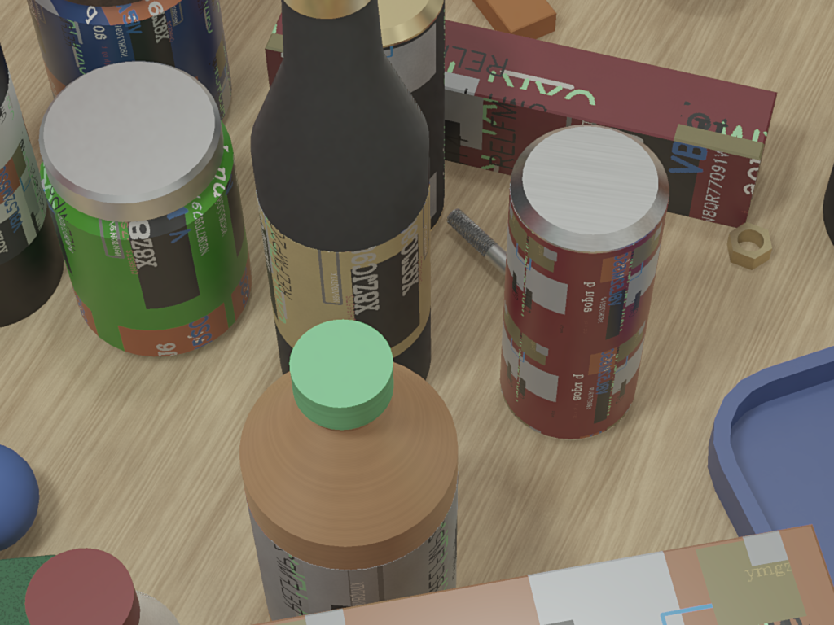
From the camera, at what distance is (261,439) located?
56.5cm

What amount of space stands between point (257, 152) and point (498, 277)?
0.17 metres

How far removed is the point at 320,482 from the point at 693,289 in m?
0.25

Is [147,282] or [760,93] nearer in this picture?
[147,282]

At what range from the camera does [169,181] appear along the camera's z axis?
64.7 cm

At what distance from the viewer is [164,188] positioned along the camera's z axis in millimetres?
647

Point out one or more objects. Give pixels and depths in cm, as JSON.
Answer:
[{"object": "bottle", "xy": [349, 477], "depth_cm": 54.8}, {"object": "jar", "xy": [147, 207], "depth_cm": 64.9}]

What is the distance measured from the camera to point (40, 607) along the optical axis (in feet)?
1.66

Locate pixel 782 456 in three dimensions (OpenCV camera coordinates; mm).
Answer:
(139, 55, 701)

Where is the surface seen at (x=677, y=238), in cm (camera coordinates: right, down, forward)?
(10.8, -3.1, 76.1)

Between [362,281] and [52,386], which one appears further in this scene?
[52,386]

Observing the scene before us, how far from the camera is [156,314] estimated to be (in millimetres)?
700

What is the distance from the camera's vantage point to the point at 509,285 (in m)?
0.65

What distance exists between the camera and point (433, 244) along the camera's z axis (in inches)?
29.95

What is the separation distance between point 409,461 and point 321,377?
0.04 m

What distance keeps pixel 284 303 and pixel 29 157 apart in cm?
11.7

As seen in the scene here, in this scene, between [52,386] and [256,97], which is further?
[256,97]

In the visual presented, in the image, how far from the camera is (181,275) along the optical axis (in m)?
0.68
